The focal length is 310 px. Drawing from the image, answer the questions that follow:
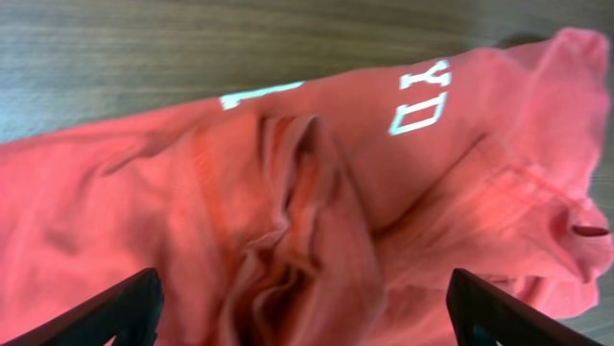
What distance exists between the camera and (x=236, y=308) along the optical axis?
166 mm

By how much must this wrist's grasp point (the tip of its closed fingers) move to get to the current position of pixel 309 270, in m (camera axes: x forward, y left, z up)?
(0.074, -0.002, -0.019)

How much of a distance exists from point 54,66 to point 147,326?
0.437 ft

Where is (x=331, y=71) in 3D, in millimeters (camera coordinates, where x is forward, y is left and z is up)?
(198, -15, 65)

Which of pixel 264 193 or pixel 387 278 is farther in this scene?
pixel 387 278

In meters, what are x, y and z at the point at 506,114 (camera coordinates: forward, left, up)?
(0.230, -0.148, 0.044)

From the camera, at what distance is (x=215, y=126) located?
16.6 cm

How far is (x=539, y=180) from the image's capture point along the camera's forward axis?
23.2 centimetres

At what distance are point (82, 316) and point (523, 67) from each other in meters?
0.29

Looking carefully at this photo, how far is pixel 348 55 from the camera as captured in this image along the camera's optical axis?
20.3cm

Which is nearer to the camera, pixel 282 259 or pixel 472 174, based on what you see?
pixel 282 259

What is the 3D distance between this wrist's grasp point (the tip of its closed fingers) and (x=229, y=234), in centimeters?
8.2

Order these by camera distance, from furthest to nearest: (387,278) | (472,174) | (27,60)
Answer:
1. (472,174)
2. (387,278)
3. (27,60)

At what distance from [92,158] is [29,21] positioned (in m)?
0.07

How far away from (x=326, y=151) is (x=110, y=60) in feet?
0.40

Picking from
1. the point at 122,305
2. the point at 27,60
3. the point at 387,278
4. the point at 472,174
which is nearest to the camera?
the point at 122,305

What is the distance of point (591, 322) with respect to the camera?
0.31 meters

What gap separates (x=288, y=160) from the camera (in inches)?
6.56

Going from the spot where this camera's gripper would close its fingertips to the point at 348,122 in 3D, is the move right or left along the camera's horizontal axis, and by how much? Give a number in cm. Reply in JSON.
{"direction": "right", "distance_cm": 2.7}

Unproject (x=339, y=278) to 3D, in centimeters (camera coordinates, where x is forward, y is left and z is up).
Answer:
(17.2, -1.8, -5.8)

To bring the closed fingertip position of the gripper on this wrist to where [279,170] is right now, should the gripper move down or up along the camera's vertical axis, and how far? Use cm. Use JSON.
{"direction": "up", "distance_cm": 3.5}

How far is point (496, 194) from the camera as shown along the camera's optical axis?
223 mm

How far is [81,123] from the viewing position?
15.0 cm

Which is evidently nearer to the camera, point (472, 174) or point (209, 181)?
point (209, 181)

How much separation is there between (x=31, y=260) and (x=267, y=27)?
17.0cm

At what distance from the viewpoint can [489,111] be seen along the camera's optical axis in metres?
0.23

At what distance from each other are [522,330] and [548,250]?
217 millimetres
